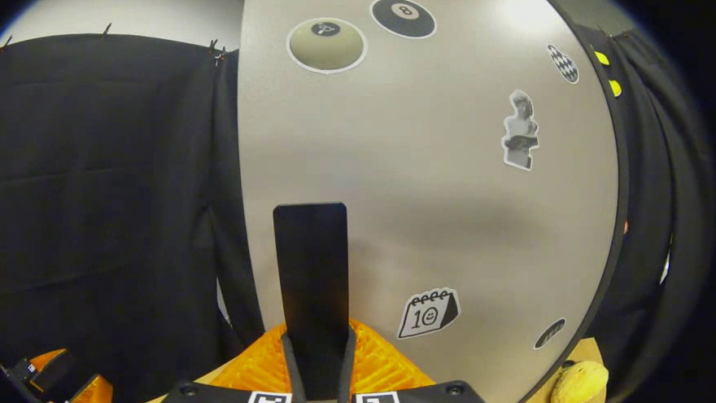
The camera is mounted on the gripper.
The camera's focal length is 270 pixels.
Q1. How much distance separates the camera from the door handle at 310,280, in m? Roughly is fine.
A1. I'd estimate 0.10 metres.

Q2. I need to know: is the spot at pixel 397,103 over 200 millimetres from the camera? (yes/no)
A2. No.

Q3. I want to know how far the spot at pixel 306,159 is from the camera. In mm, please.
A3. Around 126 millimetres.

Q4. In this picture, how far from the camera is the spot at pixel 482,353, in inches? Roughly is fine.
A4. I'd estimate 5 inches.

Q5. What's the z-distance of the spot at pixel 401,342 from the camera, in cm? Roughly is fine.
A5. Roughly 14 centimetres.

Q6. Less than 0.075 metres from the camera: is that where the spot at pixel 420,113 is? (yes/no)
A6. No.

